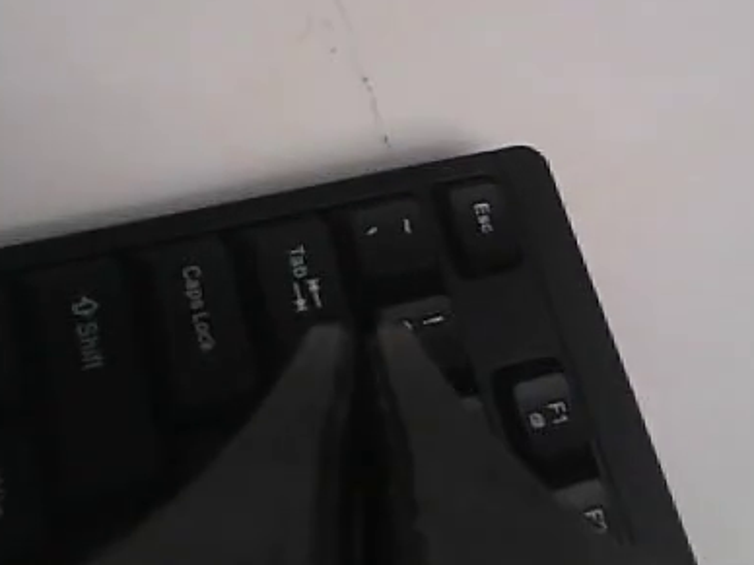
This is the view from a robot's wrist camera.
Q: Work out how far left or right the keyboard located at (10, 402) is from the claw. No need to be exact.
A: left 55 millimeters
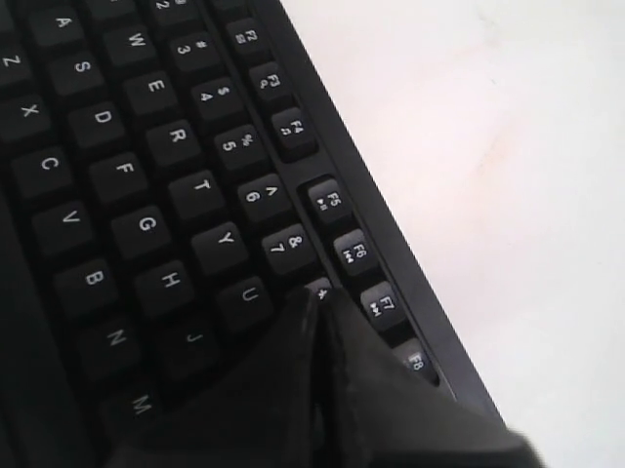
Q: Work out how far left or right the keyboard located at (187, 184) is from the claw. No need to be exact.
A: left 40 millimeters
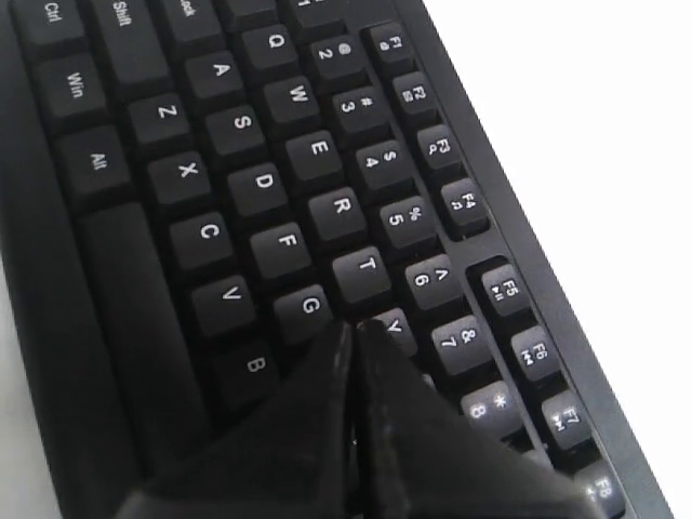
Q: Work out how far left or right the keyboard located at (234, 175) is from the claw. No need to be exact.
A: left 32 millimeters
